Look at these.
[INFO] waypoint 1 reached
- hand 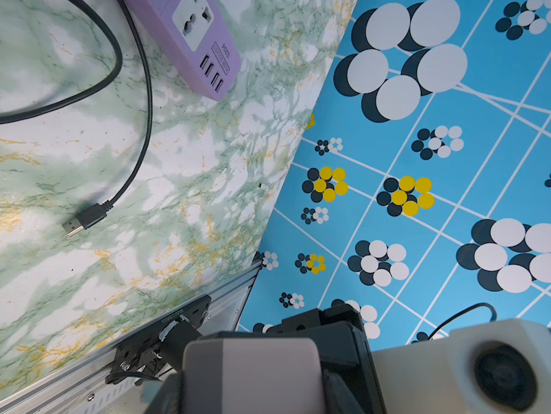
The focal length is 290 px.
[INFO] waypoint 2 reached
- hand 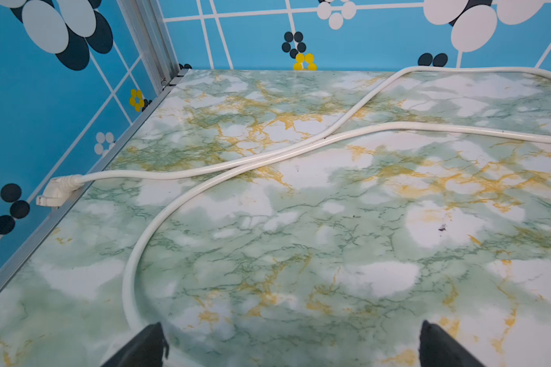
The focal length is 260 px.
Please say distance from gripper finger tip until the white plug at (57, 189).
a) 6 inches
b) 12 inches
b) 12 inches

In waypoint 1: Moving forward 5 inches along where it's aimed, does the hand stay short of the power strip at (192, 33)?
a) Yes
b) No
a) Yes

